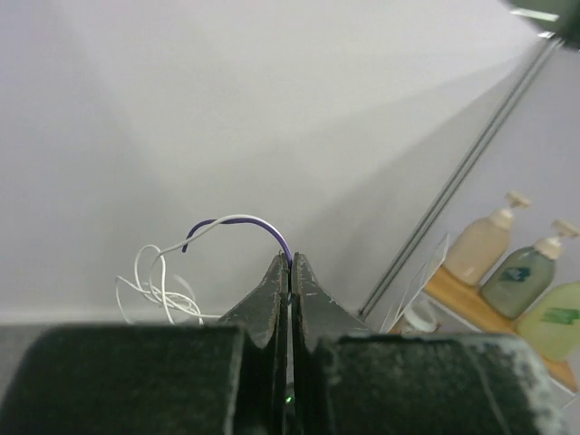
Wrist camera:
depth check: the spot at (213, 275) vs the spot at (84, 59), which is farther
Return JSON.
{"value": "spot at (213, 275)"}
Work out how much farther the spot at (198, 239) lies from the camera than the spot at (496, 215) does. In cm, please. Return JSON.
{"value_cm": 11.2}
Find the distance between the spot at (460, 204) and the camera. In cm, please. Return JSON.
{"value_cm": 100.7}
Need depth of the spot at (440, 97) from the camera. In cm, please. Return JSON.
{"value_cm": 84.8}
